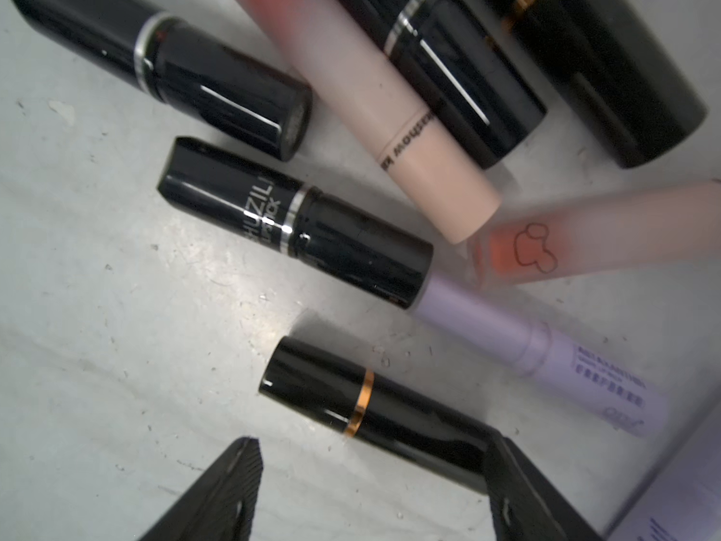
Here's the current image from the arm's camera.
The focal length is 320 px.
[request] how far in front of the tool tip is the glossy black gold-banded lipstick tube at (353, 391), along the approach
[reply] 0.9cm
